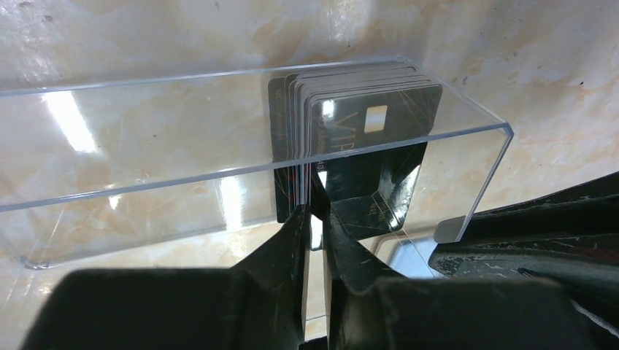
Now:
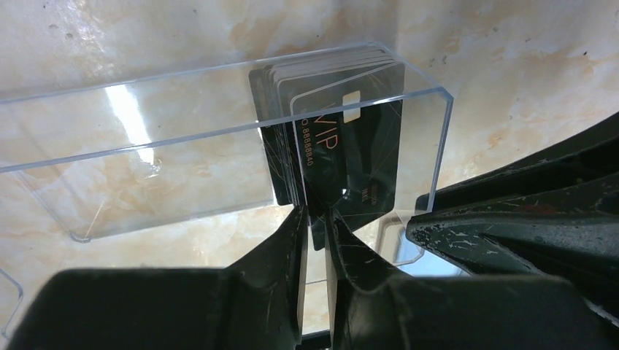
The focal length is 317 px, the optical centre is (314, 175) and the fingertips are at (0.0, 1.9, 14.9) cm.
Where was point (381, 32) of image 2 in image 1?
[411, 48]
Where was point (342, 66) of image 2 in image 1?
[375, 84]
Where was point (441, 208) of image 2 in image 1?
[473, 239]
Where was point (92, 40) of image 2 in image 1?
[79, 26]
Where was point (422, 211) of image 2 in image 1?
[450, 240]
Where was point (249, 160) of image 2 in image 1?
[253, 176]
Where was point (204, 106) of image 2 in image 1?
[211, 115]
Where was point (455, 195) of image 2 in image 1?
[487, 225]
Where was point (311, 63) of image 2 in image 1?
[340, 77]
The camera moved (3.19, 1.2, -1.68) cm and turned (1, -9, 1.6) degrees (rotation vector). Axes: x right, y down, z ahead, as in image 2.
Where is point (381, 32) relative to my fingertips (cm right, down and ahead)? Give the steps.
Same point in image 1: (411, 48)
Lens distortion: small
With the camera's turn undone = (411, 48) rotated by (-1, 9, -1.6) degrees = (464, 43)
Shift in x = 464 - 381 = 83 px
Pixels from centre = 464 - 314 = 150 px
Depth = (focal length · move right - pixels from centre · move ahead) / shift = (317 · 3.19 - 150 · (-1.68)) / 83 = (1011.23 - (-252)) / 83 = 1263.23 / 83 = 15.2 cm
Right of the camera = (x - centre x) · depth / focal length = (381 - 314) · 15.2 / 317 = 3.2 cm
Down from the camera = (y - centre y) · depth / focal length = (32 - 175) · 15.2 / 317 = -6.9 cm
From the fingertips = (right, down, depth) - fingertips = (3.2, -6.9, 15.2) - (0.0, 1.9, 14.9) = (3.2, -8.8, 0.3) cm
Would closing now pinch that exact spot? no
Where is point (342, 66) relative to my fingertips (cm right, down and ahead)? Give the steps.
Same point in image 1: (375, 84)
Lens distortion: small
With the camera's turn undone = (375, 84) rotated by (-1, 9, -1.6) degrees = (426, 84)
Shift in x = 426 - 342 = 84 px
Pixels from centre = 426 - 314 = 112 px
Depth = (focal length · move right - pixels from centre · move ahead) / shift = (317 · 3.19 - 112 · (-1.68)) / 84 = (1011.23 - (-188.16)) / 84 = 1199.39 / 84 = 14.3 cm
Right of the camera = (x - centre x) · depth / focal length = (342 - 314) · 14.3 / 317 = 1.3 cm
Down from the camera = (y - centre y) · depth / focal length = (66 - 175) · 14.3 / 317 = -4.9 cm
From the fingertips = (right, down, depth) - fingertips = (1.3, -4.9, 14.3) - (0.0, 1.9, 14.9) = (1.3, -6.8, -0.6) cm
Would closing now pinch that exact spot? no
